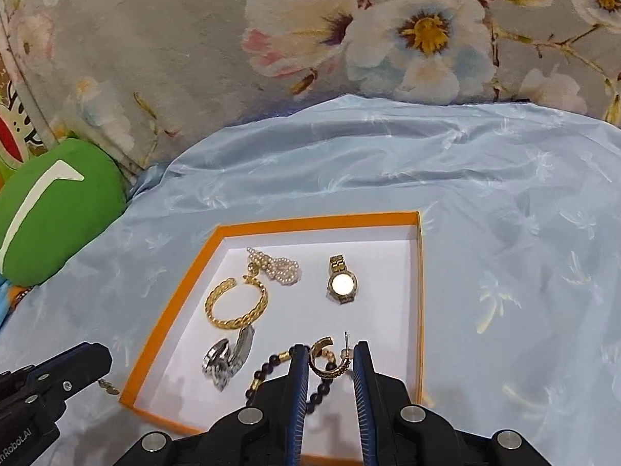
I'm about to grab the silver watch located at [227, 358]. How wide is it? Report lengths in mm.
Approximately 26 mm.
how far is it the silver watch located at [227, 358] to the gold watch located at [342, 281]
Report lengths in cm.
approx 10.7 cm
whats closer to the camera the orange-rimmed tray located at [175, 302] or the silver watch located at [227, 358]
The silver watch is in front.
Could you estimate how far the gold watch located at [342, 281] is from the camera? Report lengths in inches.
Somewhere near 9.8 in.
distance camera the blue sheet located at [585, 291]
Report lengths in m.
Roughly 0.192 m.
